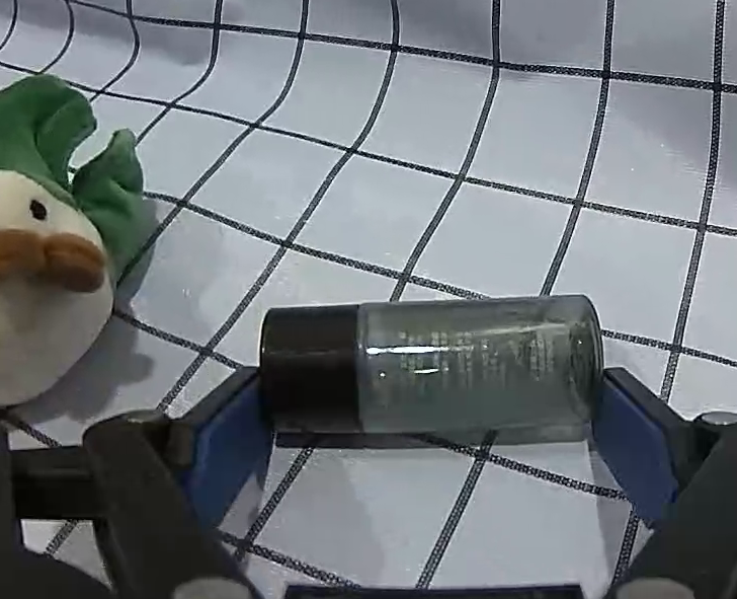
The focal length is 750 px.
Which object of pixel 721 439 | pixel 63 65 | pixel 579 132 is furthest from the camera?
pixel 63 65

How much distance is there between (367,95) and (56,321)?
0.125m

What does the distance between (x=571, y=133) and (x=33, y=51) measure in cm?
21.4

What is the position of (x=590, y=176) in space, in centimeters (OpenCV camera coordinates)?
(6.0, -3.3, 19.7)

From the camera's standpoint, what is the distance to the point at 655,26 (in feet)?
0.584

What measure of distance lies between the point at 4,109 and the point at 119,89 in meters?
0.103

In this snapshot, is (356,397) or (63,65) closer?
(356,397)

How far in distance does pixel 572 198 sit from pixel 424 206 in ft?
0.132

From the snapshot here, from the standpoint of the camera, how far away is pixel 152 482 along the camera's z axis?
0.262 feet

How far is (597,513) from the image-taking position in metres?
0.144

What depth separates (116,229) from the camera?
0.181 m

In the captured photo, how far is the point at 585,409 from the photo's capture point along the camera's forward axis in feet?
0.422

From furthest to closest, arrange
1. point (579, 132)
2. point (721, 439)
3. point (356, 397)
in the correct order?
1. point (579, 132)
2. point (356, 397)
3. point (721, 439)

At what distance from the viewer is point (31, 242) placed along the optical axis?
0.132 meters

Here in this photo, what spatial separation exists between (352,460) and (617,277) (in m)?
0.080

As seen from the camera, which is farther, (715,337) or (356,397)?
(715,337)

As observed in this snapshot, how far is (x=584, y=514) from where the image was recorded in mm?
144

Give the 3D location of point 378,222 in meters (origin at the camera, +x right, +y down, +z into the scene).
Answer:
(0.003, -0.021, 0.204)

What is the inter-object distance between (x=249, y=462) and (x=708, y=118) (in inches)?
5.50

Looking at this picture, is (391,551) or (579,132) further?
(579,132)

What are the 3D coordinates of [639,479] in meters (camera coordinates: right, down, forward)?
(0.040, 0.028, 0.106)

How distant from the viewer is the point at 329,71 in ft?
0.777

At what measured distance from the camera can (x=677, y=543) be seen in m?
0.065
